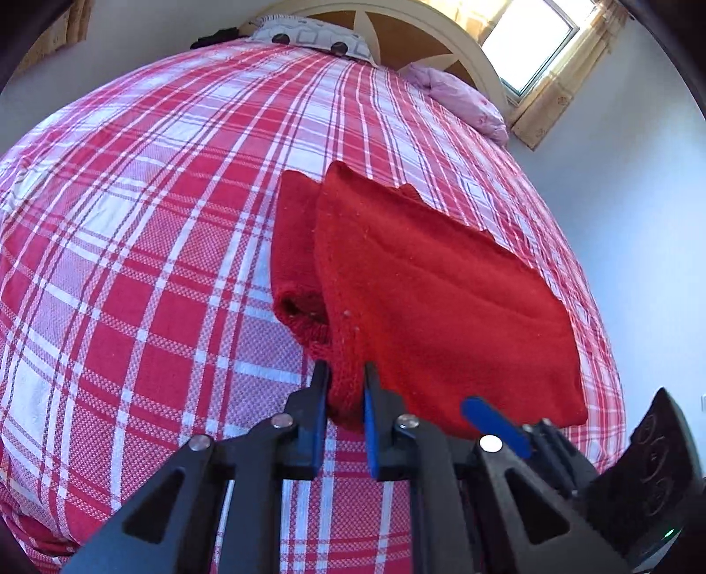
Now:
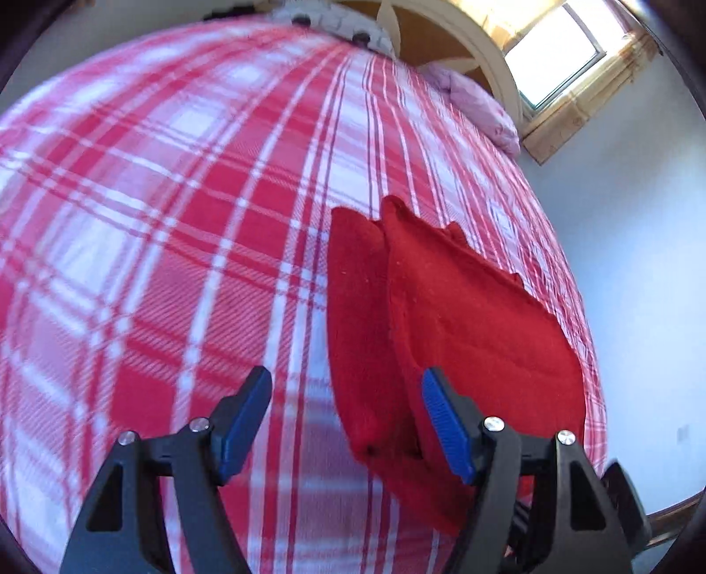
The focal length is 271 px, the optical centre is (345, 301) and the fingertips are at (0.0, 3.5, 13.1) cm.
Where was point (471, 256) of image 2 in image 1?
[421, 205]
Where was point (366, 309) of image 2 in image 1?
[302, 235]
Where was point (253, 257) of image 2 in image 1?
[220, 210]
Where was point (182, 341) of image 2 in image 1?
[163, 260]
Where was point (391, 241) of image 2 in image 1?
[326, 190]
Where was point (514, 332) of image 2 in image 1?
[479, 271]
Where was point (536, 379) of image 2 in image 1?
[512, 316]
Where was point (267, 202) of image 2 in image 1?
[235, 177]
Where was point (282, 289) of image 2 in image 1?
[239, 228]
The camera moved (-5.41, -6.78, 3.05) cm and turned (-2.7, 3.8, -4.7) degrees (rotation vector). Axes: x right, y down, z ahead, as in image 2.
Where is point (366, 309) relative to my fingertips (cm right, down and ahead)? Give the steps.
Match in image 1: (302, 235)
Lens distortion: small
Without the rotation = (302, 235) rotated by (2.7, -3.8, 4.7) degrees = (289, 216)
Disparity in y = 216 - 309 = -93 px
Pixels from centre = 216 - 301 = -85 px
Depth = (focal length * move down - pixels from centre * move ahead) / disparity = (271 * (-6.78) - (-85) * 3.05) / (-93) = (-1837.38 - (-259.25)) / (-93) = -1578.13 / (-93) = 17.0 cm
Right of the camera = (x - centre x) * depth / focal length = (366 - 345) * 17.0 / 271 = 1.3 cm
Down from the camera = (y - centre y) * depth / focal length = (309 - 301) * 17.0 / 271 = 0.5 cm
Offset = (right, down, depth) - fingertips = (1.3, 0.5, 17.0) - (0.0, 3.5, 13.1) = (1.3, -3.0, 3.9) cm
If I closed now, would that point be between the fingertips? no
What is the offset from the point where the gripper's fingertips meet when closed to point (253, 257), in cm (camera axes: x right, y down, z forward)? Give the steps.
Match in image 1: (220, 210)
Lens distortion: too large to triangulate
Estimated depth ~ 15.9 cm
Right of the camera ~ -5.7 cm
Down from the camera ~ -2.7 cm
Offset = (right, down, depth) - fingertips = (-5.7, -2.7, 15.9) - (0.0, 3.5, 13.1) = (-5.7, -6.2, 2.8) cm
If I closed now, would that point be between the fingertips? no
